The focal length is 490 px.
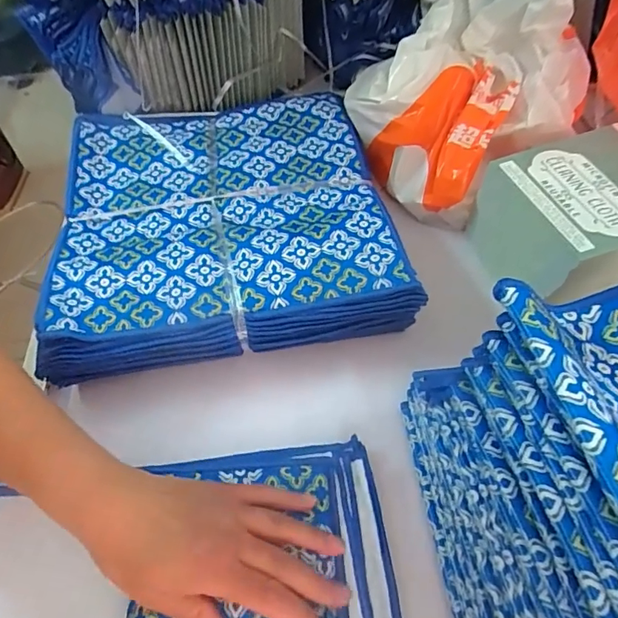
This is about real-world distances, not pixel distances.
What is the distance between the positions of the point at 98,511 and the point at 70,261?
0.214 meters

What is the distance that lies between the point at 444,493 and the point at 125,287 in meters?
0.287

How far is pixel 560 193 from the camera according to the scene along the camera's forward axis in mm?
382

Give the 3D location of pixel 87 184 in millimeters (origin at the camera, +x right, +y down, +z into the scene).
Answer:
(-220, -124, 475)

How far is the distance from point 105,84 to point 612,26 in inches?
18.52

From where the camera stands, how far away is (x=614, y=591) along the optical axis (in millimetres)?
199

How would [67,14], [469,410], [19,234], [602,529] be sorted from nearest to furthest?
1. [602,529]
2. [469,410]
3. [67,14]
4. [19,234]

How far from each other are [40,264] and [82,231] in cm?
114.6

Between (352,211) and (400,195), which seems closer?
(352,211)

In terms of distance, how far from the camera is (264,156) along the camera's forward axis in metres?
0.489

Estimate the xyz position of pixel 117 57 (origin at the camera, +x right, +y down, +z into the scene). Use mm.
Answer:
(-205, -269, 508)

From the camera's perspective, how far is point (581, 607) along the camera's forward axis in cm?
22.1

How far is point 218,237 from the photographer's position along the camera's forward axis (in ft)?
1.386

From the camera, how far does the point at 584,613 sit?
0.220 meters

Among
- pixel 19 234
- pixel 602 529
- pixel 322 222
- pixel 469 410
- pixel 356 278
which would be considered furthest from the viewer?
pixel 19 234

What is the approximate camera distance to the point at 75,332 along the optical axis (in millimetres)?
363

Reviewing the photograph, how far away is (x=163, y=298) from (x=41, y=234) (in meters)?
1.462

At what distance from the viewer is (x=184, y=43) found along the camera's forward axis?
0.514 metres

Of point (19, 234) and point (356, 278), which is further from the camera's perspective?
point (19, 234)

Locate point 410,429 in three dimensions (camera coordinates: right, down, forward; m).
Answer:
(0.077, 0.090, 0.370)

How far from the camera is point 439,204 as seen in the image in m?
0.455

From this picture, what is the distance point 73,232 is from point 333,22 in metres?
0.382

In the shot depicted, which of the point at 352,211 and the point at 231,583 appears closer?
the point at 231,583
